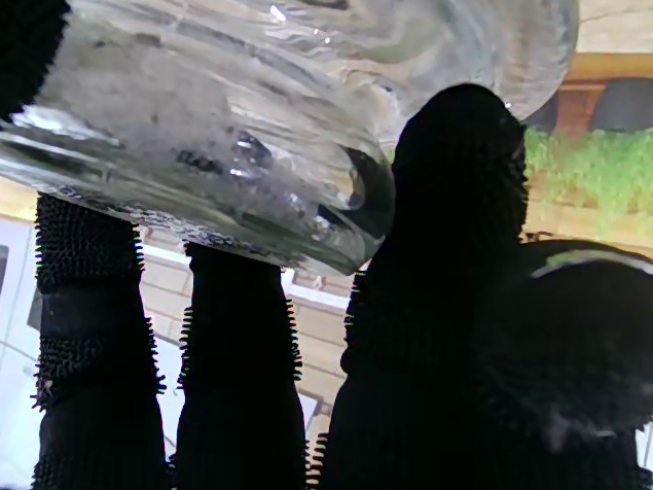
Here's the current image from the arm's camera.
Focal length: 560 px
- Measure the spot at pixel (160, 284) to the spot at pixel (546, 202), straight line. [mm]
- 453 mm
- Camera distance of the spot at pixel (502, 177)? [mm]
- 83 mm
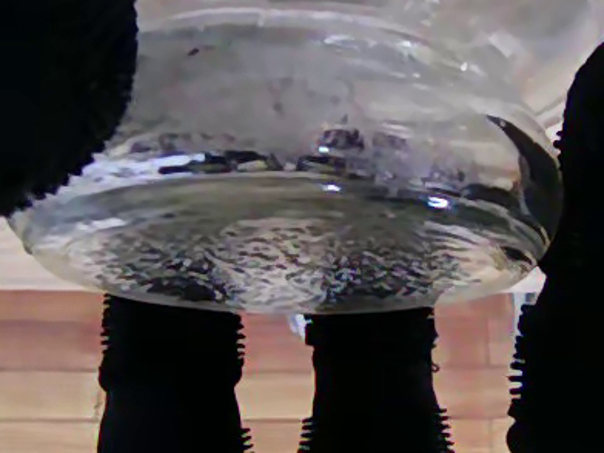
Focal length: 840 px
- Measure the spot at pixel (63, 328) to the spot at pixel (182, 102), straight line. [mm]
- 440 mm
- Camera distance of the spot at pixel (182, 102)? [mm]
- 85 mm
